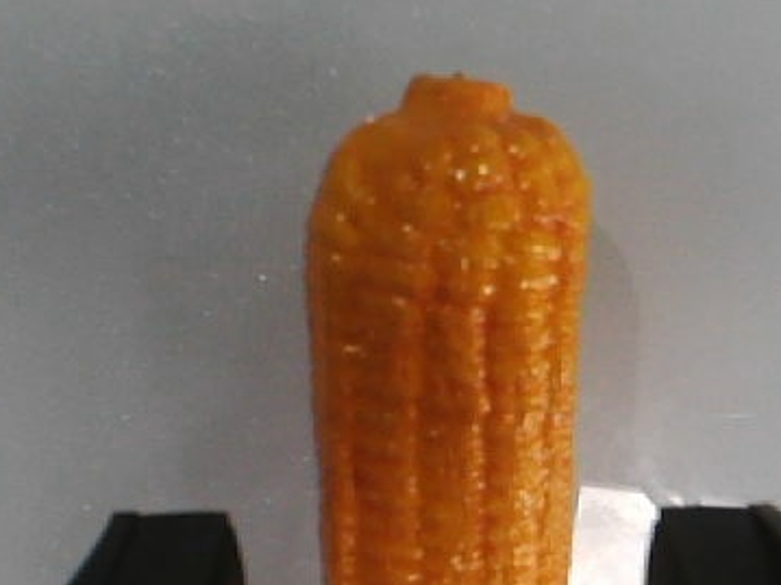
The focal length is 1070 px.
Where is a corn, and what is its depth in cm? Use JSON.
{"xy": [453, 205], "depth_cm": 15.4}
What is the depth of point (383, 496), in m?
0.161
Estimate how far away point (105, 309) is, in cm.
20.3
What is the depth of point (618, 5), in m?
0.192
